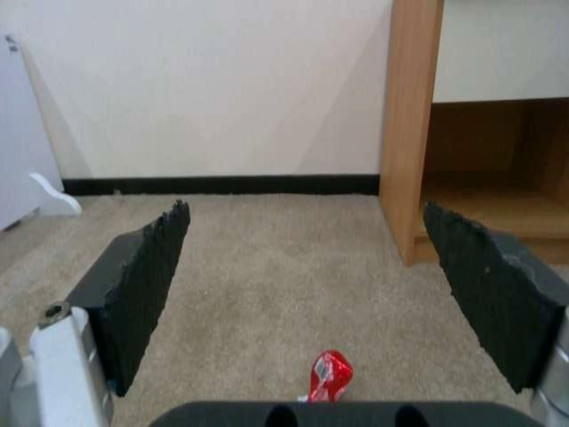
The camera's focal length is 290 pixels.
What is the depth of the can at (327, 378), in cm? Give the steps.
Actual span: about 5.7 cm
Edges: (311, 372), (347, 387)
Apparent span = sqrt((347 - 311)^2 + (387 - 372)^2) = 39 px
Distance from the camera = focal length * actual span / apparent span = 290 * 5.7 / 39 = 42.4 cm
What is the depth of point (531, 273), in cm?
7.9
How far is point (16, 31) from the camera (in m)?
0.883
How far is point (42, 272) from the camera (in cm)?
71.0
